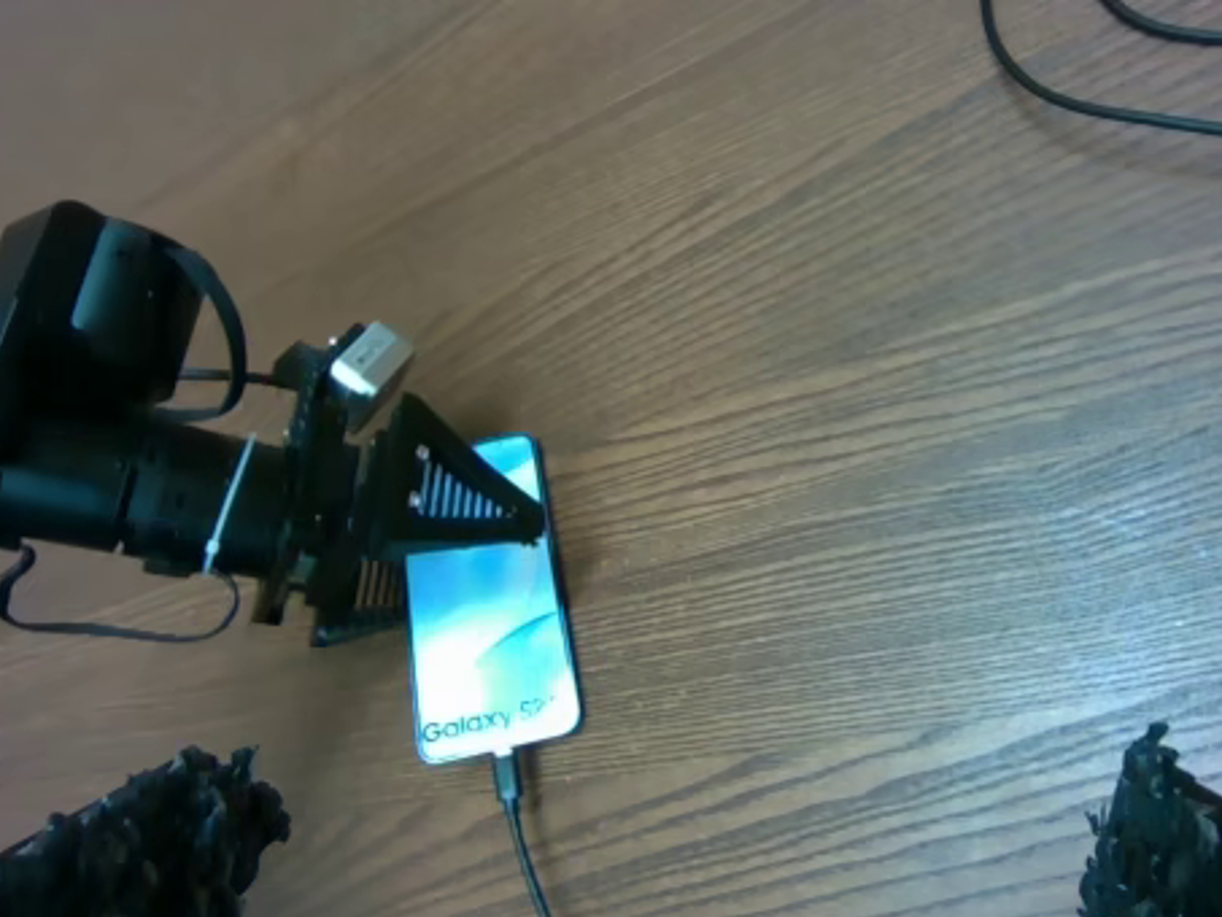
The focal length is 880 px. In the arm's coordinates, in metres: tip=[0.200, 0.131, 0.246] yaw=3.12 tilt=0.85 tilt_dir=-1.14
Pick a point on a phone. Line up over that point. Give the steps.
Phone: at (486, 597)
Spot straight below the gripper: (1012, 778)
Gap right in the image ≈ -0.228 m
Gap up in the image ≈ 0.080 m
Image right, in the arm's axes = (cos(yaw), sin(yaw)) = (cos(3.12), sin(3.12)) = (-1.000, 0.022)
Image up, in the arm's axes = (-sin(yaw), cos(yaw)) = (-0.022, -1.000)
Move = gap right × image right + gap up × image up = -0.228 × (-1.000, 0.022) + 0.080 × (-0.022, -1.000) = (0.226, -0.085) m
New position = tip + move = (0.200, 0.131) + (0.226, -0.085) = (0.426, 0.046) m
Distance to move = √(0.226² + (-0.085)²) = 0.241 m
Lined up before the move (within 0.02 m)? 0.241 ≥ 0.02, so no
